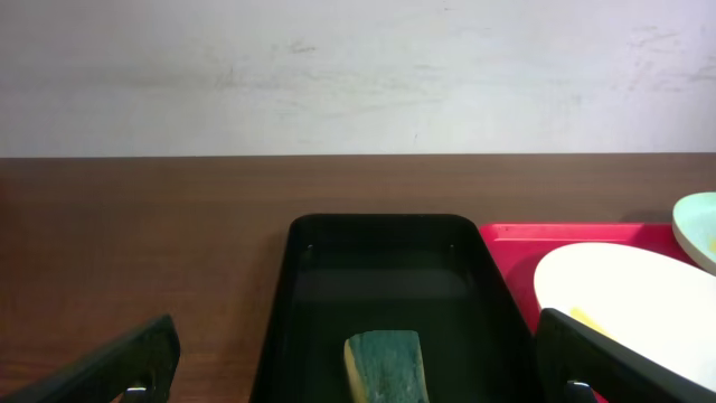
What is the depth value of the spot at <468, 121> (centimeters)? Tell me briefly. 61.6 cm.
Ranking the spot at <618, 156> and the spot at <274, 45> by distance from the camera, which comes out farther? Tell me briefly. I think the spot at <618, 156>.
Along the optical axis, what's the offset from the spot at <119, 292> to the spot at <632, 26> (centimeters)? Tell me briefly. Approximately 21.3 cm.
Give the depth of the spot at <424, 131> relative to the camera. [centimeters] Tell me briefly. Approximately 62.1 cm.
what is distance of the spot at <134, 296> to the camera
[centimeters] Tell me briefly. It's roughly 33.5 cm from the lens.
